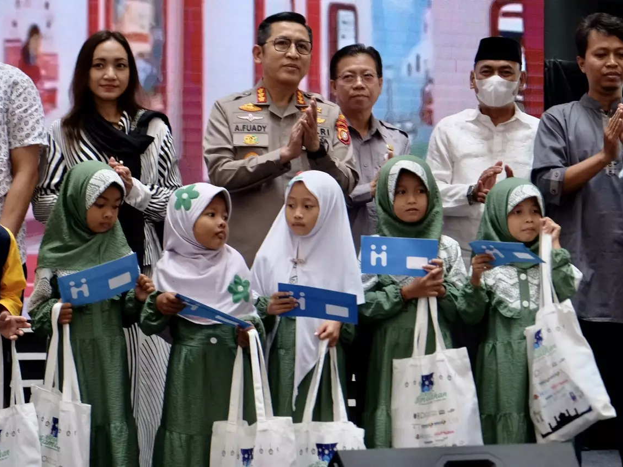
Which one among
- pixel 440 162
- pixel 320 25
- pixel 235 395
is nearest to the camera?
pixel 235 395

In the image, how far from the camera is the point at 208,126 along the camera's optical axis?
8.46 m

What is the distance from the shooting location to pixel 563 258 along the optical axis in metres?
7.30

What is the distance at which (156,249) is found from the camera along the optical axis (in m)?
8.12

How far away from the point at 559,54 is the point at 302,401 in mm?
5053

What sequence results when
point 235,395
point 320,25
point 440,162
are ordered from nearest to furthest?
point 235,395
point 440,162
point 320,25

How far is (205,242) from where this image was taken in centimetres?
705

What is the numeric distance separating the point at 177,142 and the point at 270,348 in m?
3.43

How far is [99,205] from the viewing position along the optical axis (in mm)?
7061

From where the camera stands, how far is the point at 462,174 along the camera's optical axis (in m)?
8.71

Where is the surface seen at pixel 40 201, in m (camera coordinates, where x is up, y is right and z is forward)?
(0.14, -1.15, 7.81)

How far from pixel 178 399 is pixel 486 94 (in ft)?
8.85

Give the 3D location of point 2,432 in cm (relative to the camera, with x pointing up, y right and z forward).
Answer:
(-68, -106, 625)

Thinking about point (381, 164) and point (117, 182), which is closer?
point (117, 182)

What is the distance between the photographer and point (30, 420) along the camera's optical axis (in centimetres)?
626

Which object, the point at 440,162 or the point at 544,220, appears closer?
the point at 544,220

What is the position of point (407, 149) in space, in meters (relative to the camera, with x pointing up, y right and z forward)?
(0.44, 0.50, 9.47)

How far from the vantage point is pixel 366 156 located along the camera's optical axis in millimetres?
9193

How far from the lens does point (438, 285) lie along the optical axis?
7.16m

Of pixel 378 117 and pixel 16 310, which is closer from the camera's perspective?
pixel 16 310

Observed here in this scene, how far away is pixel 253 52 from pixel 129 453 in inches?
100

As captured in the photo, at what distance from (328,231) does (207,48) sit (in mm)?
3441

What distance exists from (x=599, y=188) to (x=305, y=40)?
4.97 feet
